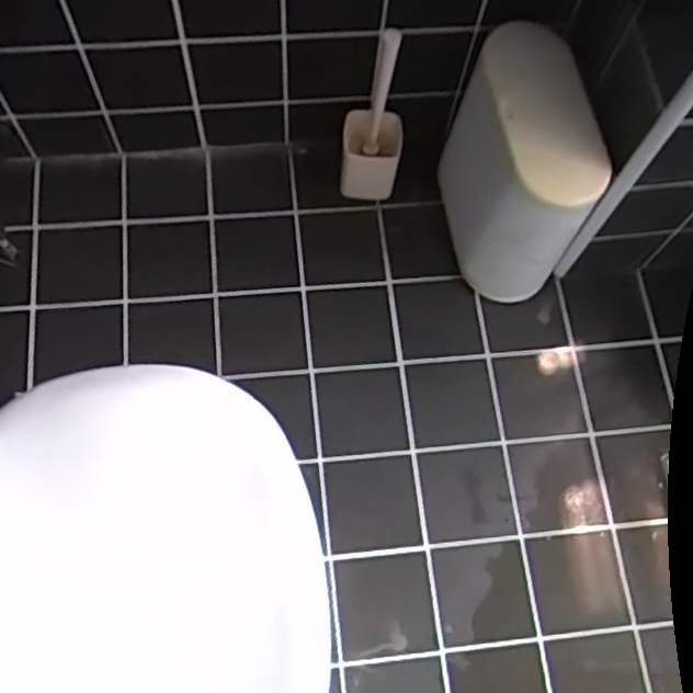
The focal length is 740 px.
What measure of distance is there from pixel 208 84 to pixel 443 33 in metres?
0.39

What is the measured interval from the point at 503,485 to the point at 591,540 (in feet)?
0.52

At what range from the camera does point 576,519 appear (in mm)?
1163

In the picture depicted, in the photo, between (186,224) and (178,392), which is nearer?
(178,392)

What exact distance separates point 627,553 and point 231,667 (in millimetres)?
706

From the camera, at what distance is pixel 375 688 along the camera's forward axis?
1078 millimetres

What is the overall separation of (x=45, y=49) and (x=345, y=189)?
1.716ft

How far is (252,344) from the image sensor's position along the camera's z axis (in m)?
1.25

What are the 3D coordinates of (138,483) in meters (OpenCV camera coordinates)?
(-0.216, 0.142, 0.769)

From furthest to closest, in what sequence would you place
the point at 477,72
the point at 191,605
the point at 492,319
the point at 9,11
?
the point at 492,319, the point at 477,72, the point at 9,11, the point at 191,605

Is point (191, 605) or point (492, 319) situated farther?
point (492, 319)

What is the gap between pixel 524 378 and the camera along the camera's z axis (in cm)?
124.0

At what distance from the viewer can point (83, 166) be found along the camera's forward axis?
4.436 ft

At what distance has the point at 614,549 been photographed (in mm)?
1155

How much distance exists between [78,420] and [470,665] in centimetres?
68.8

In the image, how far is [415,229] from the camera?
1.32 metres

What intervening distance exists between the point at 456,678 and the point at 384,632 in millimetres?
123

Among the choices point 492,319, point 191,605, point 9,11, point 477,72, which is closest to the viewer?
point 191,605

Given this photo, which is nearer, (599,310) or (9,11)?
(9,11)

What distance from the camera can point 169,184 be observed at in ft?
4.46

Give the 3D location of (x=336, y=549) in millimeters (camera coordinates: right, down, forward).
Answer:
(-16, 315, 1146)

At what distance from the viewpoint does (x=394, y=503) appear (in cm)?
115.4

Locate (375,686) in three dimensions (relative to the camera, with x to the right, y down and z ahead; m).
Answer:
(0.042, 0.497, 1.079)
